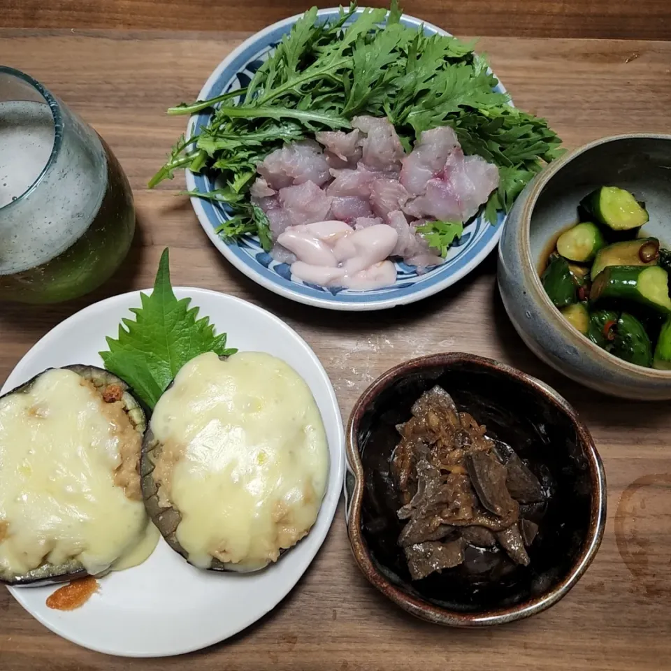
Checking: how far is the grilled eggplant half at pixel 235,461 from my camera right now? about 0.440 metres
Estimate the distance from the camera to the raw fish slice at pixel 456,189. about 0.497 metres
Work out how far the green leafy garnish at pixel 160,340 is from the camera's viewpoint. about 0.489 metres
What is the depth value of the dark brown ceramic bowl at pixel 509,423? about 0.466 metres
Ranking point 130,39 and point 146,563 by distance from the camera, which comes out farther? point 130,39
What is the depth value of the blue and white plate at pixel 282,273? about 0.502 metres
How far into the scene is point 669,326, counting from the camera? about 0.458 metres
What is the depth value of point 478,199? about 0.497 metres
